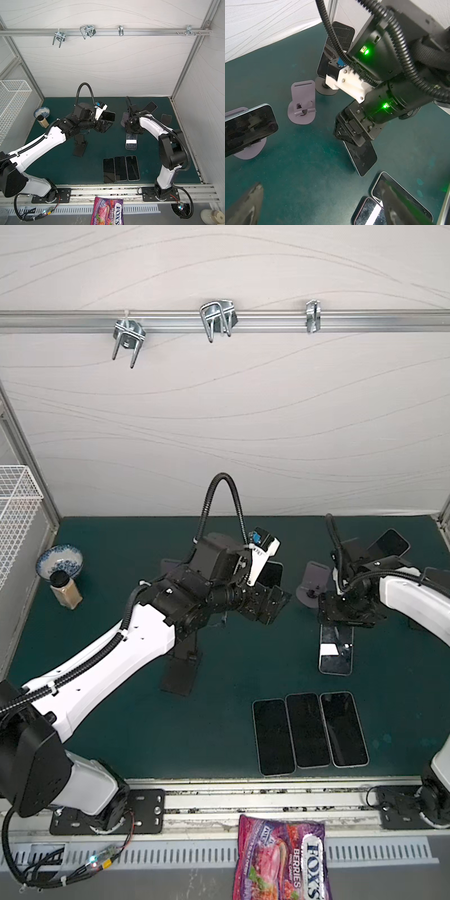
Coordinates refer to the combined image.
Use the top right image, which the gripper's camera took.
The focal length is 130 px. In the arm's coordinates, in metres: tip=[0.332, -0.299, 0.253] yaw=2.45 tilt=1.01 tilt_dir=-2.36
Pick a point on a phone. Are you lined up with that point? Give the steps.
Phone: at (361, 156)
Where the gripper would land if lowered straight down: (302, 197)
Gap right in the picture ≈ 0.129 m
Gap up in the picture ≈ 0.074 m
Picture right, in the arm's axes = (cos(yaw), sin(yaw)) = (cos(2.45), sin(2.45)) = (-0.770, 0.638)
Picture up, in the arm's axes = (-sin(yaw), cos(yaw)) = (-0.638, -0.770)
Move = gap right × picture right + gap up × picture up = 0.129 × (-0.770, 0.638) + 0.074 × (-0.638, -0.770) = (-0.147, 0.025) m
Goal = tip + move = (0.332, -0.299) + (-0.147, 0.025) = (0.185, -0.274) m
Distance to move = √((-0.147)² + 0.025²) = 0.149 m
Lined up (within 0.02 m)? 0.149 ≥ 0.02, so no
